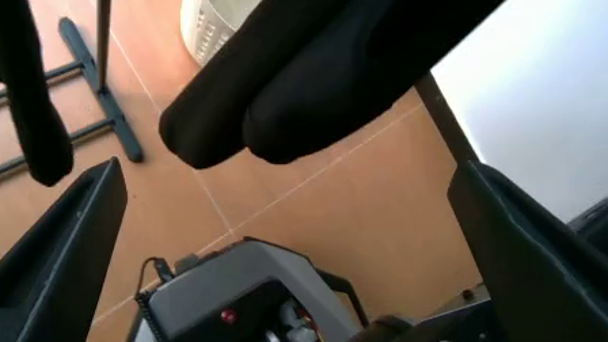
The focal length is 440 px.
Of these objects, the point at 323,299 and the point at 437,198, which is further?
the point at 437,198

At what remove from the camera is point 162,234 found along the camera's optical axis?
1.14 meters

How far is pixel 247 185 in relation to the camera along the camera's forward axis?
1260 mm

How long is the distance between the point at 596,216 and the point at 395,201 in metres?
0.97

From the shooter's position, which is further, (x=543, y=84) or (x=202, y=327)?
(x=543, y=84)

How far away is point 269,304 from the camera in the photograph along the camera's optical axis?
964 millimetres

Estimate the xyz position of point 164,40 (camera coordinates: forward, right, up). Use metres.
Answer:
(1.216, -0.387, 0.362)

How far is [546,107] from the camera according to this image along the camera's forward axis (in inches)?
50.26

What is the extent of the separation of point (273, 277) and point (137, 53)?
70.4 cm

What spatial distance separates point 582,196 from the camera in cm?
131.1

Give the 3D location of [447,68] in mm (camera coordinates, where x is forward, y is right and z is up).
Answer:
(1462, 442, 319)

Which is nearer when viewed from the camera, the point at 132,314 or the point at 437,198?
the point at 132,314

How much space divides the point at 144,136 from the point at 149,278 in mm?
375

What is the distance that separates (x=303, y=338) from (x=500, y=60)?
93.0 cm

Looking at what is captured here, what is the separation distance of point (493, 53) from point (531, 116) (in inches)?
8.04

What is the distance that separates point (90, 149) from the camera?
3.566ft

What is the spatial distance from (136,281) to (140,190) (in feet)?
0.77

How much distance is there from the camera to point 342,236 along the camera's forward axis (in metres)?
1.35

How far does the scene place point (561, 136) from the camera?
1280 millimetres

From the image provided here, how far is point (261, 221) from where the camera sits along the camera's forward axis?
1259mm

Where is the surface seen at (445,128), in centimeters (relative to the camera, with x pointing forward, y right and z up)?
(155.1, 46.7, 14.0)
